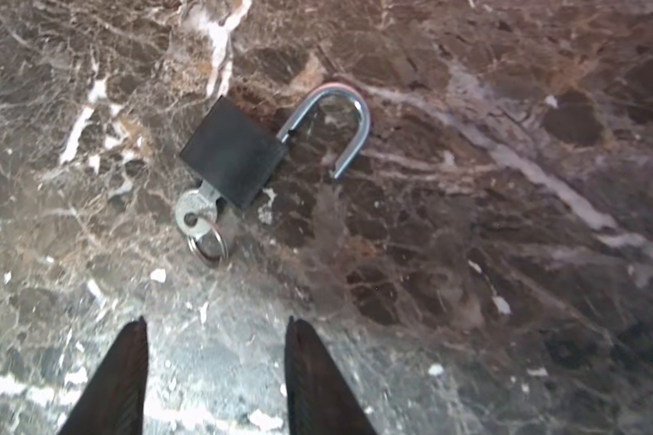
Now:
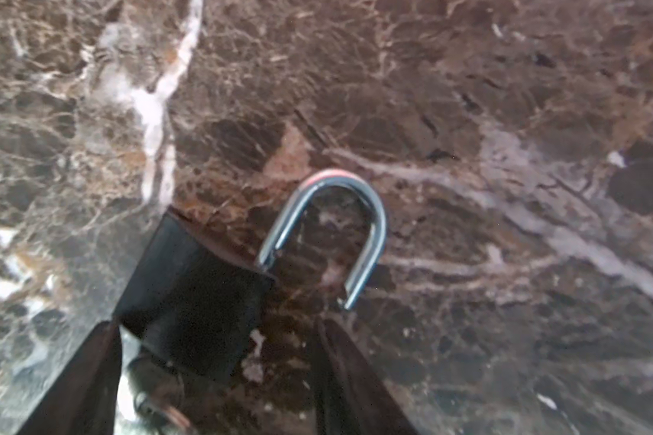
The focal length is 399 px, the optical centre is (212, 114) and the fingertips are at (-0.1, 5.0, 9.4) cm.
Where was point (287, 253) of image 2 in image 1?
[298, 141]
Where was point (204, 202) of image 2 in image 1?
[247, 101]
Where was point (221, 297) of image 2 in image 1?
[249, 150]
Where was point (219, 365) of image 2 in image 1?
[242, 196]
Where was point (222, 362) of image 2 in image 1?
[244, 195]
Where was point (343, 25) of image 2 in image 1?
out of view
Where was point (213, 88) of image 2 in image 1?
[263, 26]
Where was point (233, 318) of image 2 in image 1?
[254, 165]
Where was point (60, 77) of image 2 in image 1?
[163, 11]
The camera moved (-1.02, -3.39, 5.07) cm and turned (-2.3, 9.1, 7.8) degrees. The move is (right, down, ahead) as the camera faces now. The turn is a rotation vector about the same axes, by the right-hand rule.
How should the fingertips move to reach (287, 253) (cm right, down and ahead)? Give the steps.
Same point in image 1: (298, 141)
Lens distortion: small
Without the rotation = (298, 141) rotated by (2.3, -9.1, -7.8) degrees = (235, 117)
Shift in y = 117 - 253 = -136 px
Pixels from centre = 117 - 114 = 3 px
Depth = (focal length * move down - pixels from centre * move ahead) / shift = (399 * (-3.39) - 3 * 5.07) / (-136) = (-1352.61 - 15.21) / (-136) = -1367.82 / (-136) = 10.1 cm
Right of the camera ≈ 1.9 cm
Down from the camera ≈ 3.3 cm
From the fingertips = (right, down, depth) - fingertips = (1.9, 3.3, 10.1) - (-0.1, 5.0, 9.4) = (2.0, -1.7, 0.7) cm
Between the fingers? maybe
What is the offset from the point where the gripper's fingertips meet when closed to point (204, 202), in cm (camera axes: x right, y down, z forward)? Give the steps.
Same point in image 1: (247, 101)
Lens distortion: small
Without the rotation = (247, 101) rotated by (2.3, -9.1, -7.8) degrees = (180, 85)
Shift in y = 85 - 202 = -117 px
Pixels from centre = 85 - 114 = -29 px
Depth = (focal length * move down - pixels from centre * move ahead) / shift = (399 * (-3.39) - (-29) * 5.07) / (-117) = (-1352.61 - (-147.03)) / (-117) = -1205.58 / (-117) = 10.3 cm
Right of the camera ≈ -0.2 cm
Down from the camera ≈ 2.1 cm
From the fingertips = (right, down, depth) - fingertips = (-0.2, 2.1, 10.3) - (-0.1, 5.0, 9.4) = (-0.1, -2.9, 0.9) cm
Between the fingers? no
